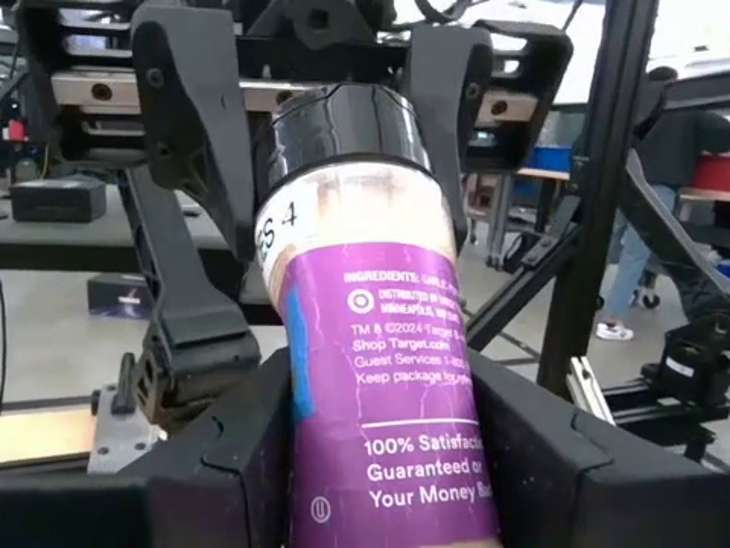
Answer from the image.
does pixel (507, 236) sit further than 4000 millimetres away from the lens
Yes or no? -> yes
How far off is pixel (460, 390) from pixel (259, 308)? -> around 630 millimetres
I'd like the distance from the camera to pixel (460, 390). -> around 82 millimetres
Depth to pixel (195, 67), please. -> around 123 millimetres
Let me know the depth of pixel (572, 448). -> around 64 millimetres
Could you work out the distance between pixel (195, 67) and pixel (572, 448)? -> around 118 millimetres
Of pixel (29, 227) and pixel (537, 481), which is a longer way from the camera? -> pixel (29, 227)
